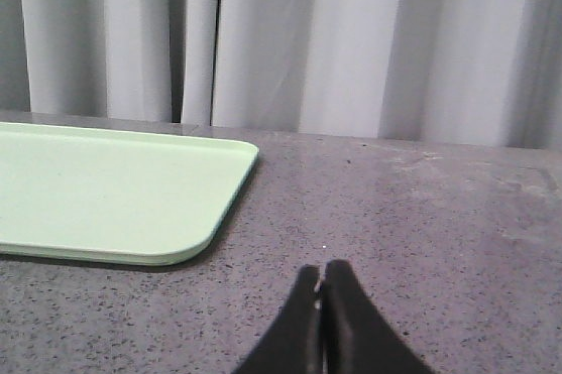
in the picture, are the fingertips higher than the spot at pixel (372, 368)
Yes
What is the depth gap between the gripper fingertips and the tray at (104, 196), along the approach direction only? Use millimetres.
289 mm
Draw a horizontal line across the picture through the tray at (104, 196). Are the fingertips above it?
No
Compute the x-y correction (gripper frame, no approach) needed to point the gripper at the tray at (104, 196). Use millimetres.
Left: 188 mm / down: 103 mm
